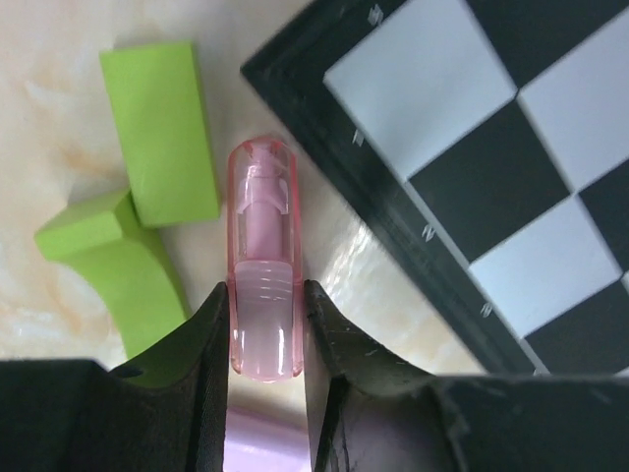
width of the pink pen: 2 cm
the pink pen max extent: 8 cm
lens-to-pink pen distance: 13 cm
